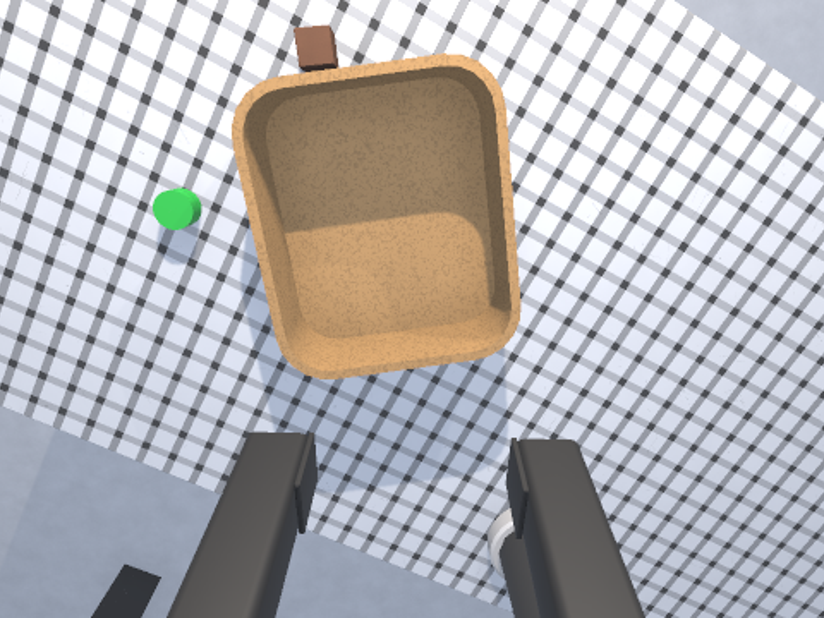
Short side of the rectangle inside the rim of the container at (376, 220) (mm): 170
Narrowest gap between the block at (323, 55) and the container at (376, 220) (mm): 8
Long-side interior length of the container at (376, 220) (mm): 202
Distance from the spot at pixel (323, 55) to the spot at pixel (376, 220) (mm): 129
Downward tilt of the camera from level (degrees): 72
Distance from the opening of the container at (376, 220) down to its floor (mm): 70
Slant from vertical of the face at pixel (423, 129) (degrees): 90
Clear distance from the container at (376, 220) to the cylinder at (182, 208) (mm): 57
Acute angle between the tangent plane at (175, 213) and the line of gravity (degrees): 90
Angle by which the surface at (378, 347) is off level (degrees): 90
